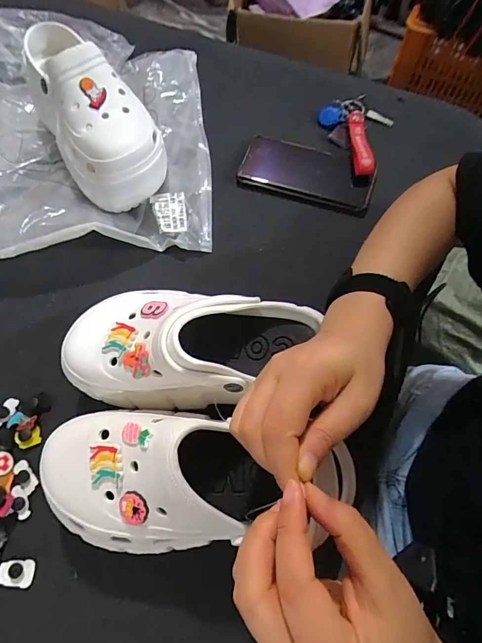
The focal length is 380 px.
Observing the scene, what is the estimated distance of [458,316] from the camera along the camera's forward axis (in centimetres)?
75.0

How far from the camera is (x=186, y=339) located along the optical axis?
0.336m

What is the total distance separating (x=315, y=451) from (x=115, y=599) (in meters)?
0.249

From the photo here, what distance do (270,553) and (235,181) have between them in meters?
0.411

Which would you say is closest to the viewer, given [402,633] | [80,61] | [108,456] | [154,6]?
[402,633]

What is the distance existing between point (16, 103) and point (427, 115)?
0.553 metres

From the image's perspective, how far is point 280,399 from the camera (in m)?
0.212

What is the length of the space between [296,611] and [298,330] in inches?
8.44

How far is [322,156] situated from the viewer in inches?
19.21

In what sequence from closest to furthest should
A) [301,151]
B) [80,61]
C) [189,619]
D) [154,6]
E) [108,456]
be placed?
[108,456], [189,619], [80,61], [301,151], [154,6]

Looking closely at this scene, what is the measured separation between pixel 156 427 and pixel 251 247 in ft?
0.815

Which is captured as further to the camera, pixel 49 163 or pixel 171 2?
pixel 171 2

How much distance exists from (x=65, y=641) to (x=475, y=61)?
1.626 metres

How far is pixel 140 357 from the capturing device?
30.1 centimetres

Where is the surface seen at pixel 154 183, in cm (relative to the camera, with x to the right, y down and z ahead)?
(-10.1, -16.1, 44.8)

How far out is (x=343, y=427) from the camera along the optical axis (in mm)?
218

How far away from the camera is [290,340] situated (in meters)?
0.339

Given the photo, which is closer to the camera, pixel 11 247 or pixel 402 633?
pixel 402 633

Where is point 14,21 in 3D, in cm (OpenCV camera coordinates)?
(-33.4, -44.2, 56.6)

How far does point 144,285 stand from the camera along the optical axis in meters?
0.441

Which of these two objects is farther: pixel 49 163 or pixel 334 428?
pixel 49 163

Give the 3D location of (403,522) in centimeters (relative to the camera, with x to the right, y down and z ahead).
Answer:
(18.8, 23.3, 44.4)

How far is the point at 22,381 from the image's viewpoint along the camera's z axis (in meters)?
0.397
